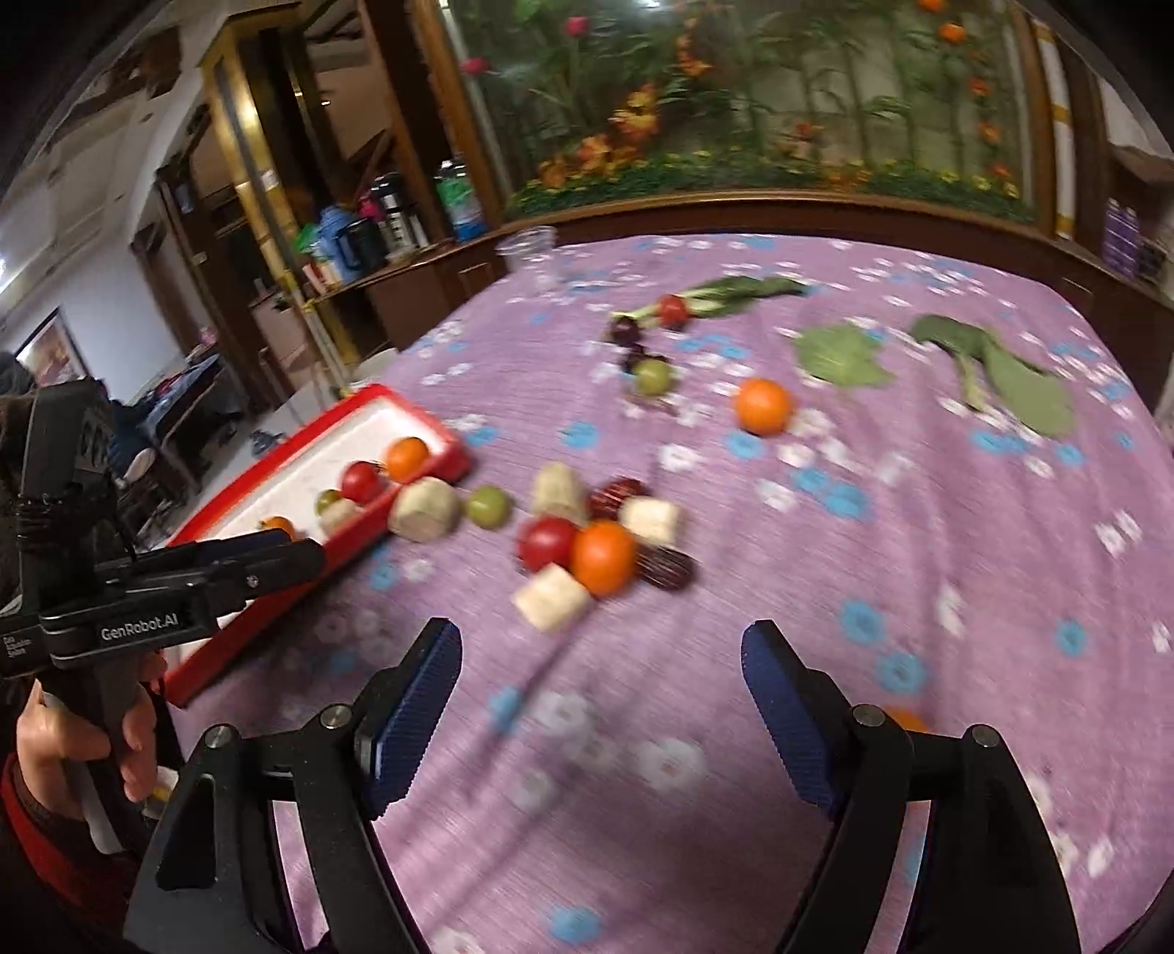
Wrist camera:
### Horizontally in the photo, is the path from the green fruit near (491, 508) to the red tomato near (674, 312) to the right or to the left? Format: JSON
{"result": "right"}

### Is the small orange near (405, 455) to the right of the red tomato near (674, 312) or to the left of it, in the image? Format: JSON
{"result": "left"}

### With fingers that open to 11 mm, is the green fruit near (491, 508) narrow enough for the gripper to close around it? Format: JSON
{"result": false}

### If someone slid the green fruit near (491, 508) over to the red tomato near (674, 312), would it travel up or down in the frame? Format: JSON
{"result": "up"}

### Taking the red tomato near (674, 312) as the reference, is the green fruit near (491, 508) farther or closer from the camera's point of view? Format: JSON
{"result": "closer"}

